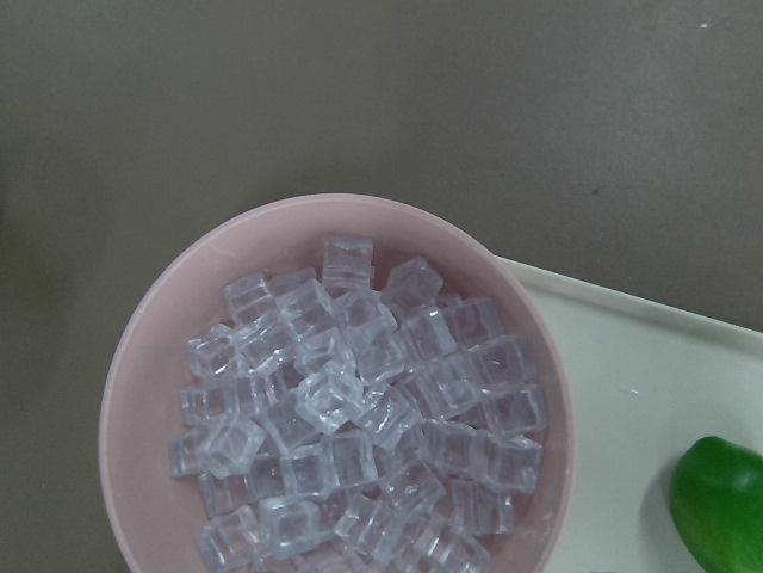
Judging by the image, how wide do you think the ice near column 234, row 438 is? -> 0.026 metres
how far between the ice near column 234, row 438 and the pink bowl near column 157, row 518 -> 0.048 metres
